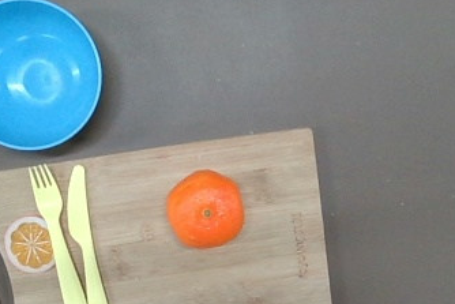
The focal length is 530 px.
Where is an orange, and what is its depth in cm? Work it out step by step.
Position in the image: (205, 205)
Edges: (197, 170), (212, 245)
Apparent span = sqrt((212 - 197)^2 + (245 - 170)^2) = 76 px
Actual span: about 7.1 cm
Distance = focal length * actual span / apparent span = 530 * 7.1 / 76 = 49.5 cm
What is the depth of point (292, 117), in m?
0.536
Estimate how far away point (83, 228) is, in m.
0.529
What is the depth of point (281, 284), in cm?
54.5
